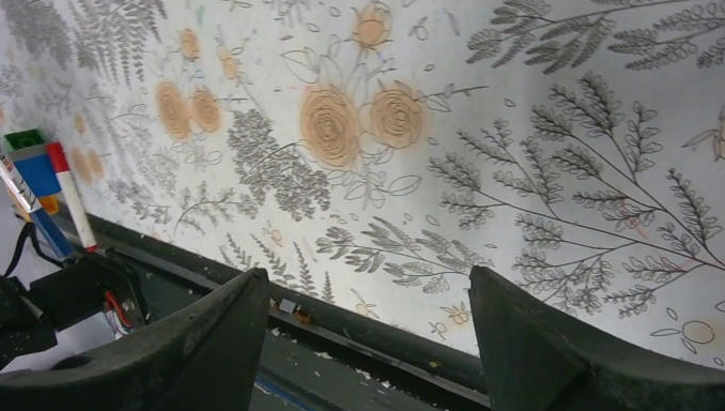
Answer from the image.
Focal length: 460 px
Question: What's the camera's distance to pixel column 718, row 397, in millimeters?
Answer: 43 mm

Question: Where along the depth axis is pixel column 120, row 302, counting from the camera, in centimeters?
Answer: 51.2 cm

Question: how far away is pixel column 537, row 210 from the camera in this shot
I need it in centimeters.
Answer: 17.6 cm

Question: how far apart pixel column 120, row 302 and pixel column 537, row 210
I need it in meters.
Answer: 0.487 m

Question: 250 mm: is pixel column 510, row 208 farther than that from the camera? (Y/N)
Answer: N

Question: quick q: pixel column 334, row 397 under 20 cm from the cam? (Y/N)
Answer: N

